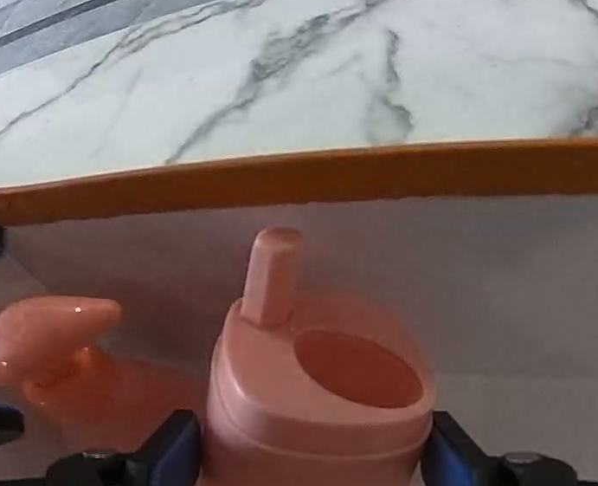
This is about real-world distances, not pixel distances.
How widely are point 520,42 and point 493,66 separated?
0.023 m

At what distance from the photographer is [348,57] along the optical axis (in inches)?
12.88

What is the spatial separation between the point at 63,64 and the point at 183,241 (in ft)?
1.053

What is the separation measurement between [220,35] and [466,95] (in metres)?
0.167

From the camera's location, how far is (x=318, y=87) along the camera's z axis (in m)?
0.321

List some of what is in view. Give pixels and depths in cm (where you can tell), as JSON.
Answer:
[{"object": "pink spouted cup", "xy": [316, 426]}, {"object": "marble tabletop", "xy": [498, 54], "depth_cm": 29.4}]

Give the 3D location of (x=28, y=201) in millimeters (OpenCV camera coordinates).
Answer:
(-77, -13, 173)

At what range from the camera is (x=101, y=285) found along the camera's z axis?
195 millimetres

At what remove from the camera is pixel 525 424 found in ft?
0.624

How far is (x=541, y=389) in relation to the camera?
0.194 m

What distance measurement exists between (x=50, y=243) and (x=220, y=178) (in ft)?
0.210

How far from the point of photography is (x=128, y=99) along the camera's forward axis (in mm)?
373

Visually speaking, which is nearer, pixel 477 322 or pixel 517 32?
pixel 477 322

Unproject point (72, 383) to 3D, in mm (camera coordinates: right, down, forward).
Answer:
(-64, 39, 172)

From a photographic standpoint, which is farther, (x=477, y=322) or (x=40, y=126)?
(x=40, y=126)

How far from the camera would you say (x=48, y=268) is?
19.3 cm

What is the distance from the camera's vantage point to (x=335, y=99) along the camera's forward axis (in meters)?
0.312
